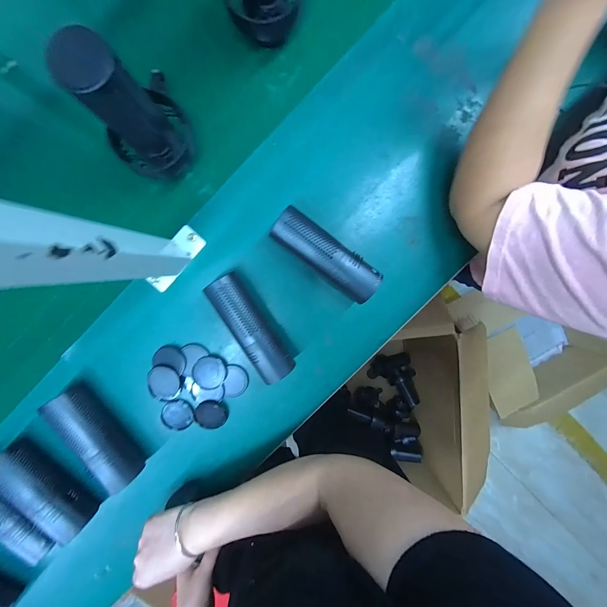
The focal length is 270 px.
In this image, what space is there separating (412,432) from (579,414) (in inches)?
40.96

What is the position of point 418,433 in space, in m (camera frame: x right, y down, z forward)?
(0.492, 0.556, 1.137)

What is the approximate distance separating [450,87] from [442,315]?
0.566 meters

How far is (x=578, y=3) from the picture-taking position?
0.245 meters

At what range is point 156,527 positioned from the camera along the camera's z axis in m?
0.370

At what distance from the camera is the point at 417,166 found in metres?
0.400

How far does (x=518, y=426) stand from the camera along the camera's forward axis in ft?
3.927

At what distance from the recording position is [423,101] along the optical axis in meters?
0.388

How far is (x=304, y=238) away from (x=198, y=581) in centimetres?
50.7

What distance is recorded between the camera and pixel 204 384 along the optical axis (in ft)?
1.369

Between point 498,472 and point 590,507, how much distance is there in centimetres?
59.3

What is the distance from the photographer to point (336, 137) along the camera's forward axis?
393 mm

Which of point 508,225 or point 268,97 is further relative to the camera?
point 268,97

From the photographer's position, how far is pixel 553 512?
1404mm

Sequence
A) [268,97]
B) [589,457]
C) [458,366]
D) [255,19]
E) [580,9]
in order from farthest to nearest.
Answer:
[589,457] → [458,366] → [268,97] → [255,19] → [580,9]

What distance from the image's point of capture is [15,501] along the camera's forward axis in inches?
15.25

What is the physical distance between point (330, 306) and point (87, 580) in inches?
24.89

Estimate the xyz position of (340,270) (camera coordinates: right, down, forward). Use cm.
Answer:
(5.0, -4.4, 36.0)

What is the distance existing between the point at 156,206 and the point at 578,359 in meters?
1.574

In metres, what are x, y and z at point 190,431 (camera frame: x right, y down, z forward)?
(-0.185, 0.209, 0.435)

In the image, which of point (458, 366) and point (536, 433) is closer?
point (458, 366)

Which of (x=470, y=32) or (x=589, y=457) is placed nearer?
(x=470, y=32)

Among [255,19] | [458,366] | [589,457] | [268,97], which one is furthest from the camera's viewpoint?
[589,457]
